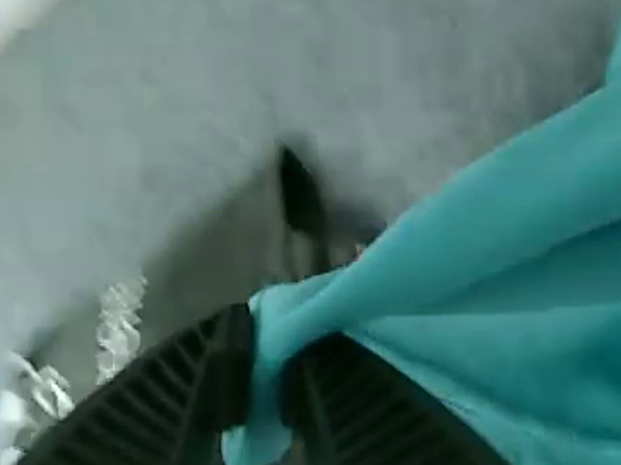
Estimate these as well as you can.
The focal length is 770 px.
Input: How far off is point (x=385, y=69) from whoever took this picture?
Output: ~36 centimeters
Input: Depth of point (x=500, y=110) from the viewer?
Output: ~32 centimeters
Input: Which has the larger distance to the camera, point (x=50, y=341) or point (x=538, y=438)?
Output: point (x=50, y=341)
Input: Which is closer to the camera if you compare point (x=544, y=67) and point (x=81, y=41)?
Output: point (x=544, y=67)
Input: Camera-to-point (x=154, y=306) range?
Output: ~31 centimeters
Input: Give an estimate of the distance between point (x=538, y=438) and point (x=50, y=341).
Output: ~22 centimeters
